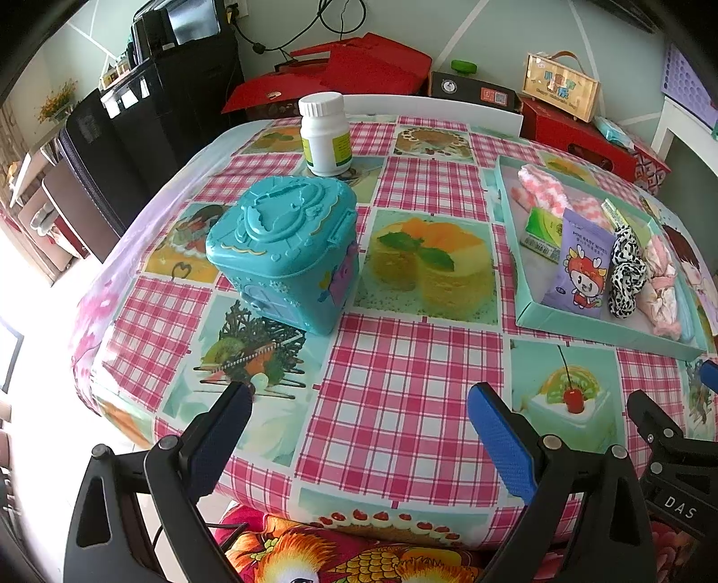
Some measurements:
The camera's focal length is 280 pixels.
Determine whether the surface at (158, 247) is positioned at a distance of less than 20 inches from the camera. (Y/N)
Y
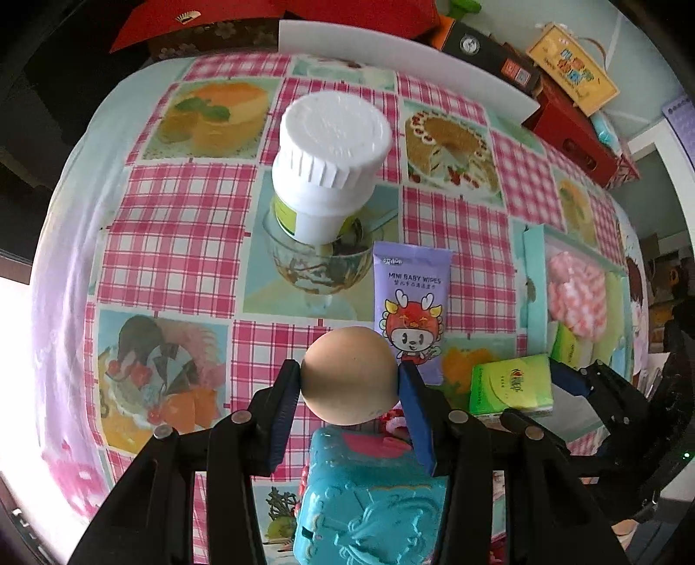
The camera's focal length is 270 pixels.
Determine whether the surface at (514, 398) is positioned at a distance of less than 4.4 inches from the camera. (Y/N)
N
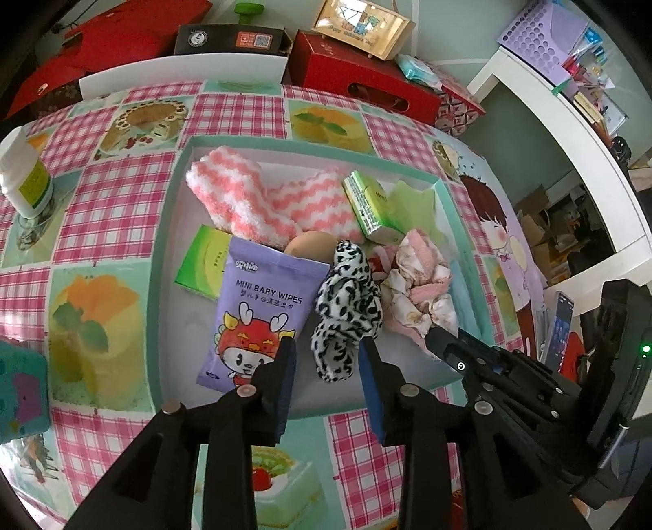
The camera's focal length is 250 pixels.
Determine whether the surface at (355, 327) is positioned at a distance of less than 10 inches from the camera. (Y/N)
Y
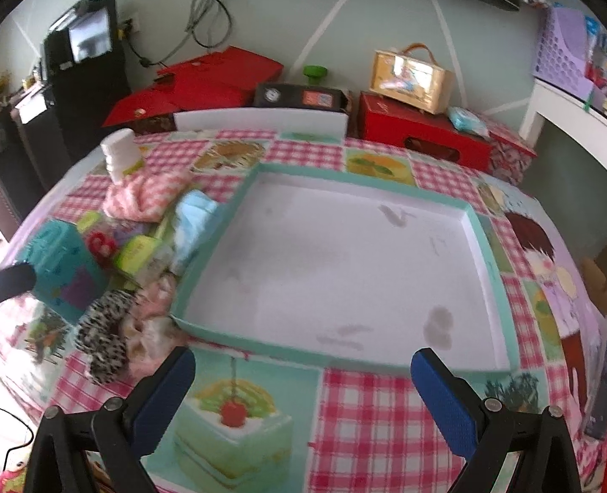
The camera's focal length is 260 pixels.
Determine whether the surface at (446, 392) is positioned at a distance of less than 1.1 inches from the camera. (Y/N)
N
